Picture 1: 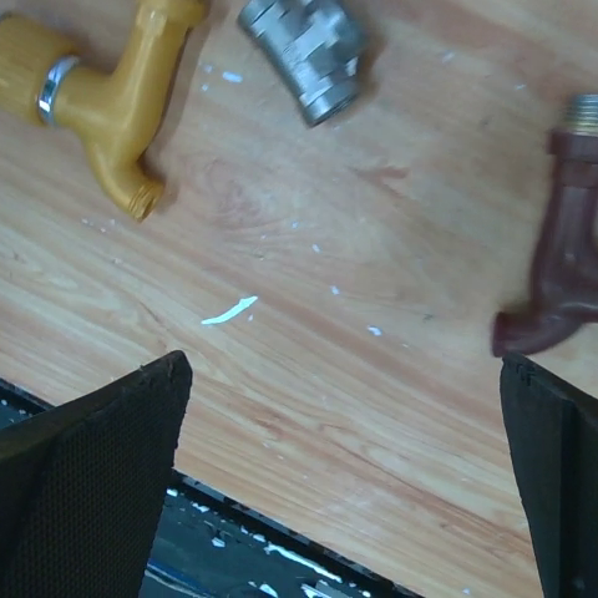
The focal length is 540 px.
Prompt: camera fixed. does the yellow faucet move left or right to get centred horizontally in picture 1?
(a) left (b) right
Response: (b)

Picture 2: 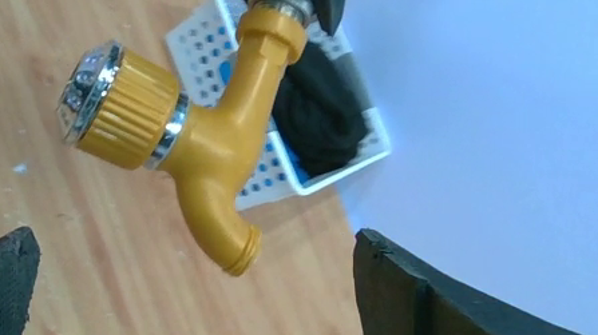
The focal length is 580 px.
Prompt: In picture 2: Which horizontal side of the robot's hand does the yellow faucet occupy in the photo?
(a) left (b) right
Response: (a)

